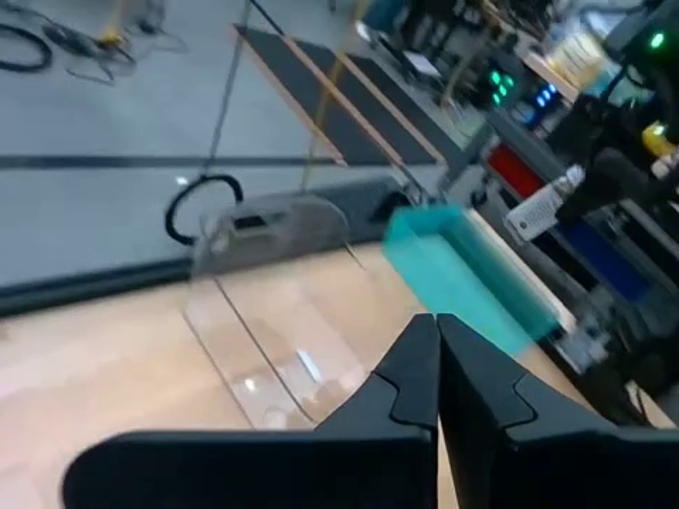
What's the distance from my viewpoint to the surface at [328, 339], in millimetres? about 520 millimetres
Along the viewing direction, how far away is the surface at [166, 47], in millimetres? about 2599 millimetres
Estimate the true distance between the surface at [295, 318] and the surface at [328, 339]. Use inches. about 1.7 inches
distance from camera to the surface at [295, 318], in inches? about 20.5 inches
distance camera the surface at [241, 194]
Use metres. about 1.715 metres
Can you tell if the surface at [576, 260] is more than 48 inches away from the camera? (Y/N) Y
